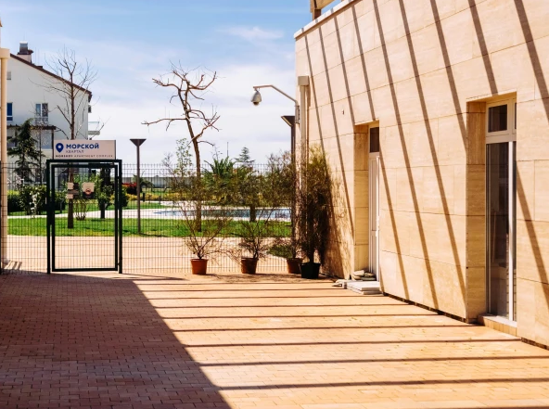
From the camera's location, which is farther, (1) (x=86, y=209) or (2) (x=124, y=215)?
(2) (x=124, y=215)

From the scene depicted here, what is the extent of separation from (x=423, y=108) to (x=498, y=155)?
1.64m

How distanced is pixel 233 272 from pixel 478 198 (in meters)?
7.50

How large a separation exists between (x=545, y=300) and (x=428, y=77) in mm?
3736

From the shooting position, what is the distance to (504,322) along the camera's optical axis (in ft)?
30.9

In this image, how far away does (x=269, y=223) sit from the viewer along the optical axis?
51.9ft

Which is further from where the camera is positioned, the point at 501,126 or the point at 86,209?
the point at 86,209

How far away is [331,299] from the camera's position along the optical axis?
12302 millimetres

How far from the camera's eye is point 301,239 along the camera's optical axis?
15.5 m

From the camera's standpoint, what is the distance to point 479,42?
9.43 metres

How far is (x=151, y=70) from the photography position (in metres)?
33.3

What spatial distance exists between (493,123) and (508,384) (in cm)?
383

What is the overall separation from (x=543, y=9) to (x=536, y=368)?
142 inches

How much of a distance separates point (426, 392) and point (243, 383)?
5.08 feet

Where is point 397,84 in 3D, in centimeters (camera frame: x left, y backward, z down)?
(-183, -1179, -178)

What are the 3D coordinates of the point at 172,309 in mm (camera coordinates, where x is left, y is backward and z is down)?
(1448, -11218, 1480)

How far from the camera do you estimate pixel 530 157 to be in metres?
8.51

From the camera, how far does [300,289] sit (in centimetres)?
1347

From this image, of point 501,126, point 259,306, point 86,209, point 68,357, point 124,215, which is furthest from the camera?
point 124,215

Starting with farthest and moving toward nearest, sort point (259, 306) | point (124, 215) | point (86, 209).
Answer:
point (124, 215), point (86, 209), point (259, 306)

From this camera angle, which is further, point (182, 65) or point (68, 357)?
point (182, 65)

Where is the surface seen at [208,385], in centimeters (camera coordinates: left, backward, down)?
(57, -680, 154)

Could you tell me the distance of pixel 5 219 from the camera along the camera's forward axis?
16.2 metres
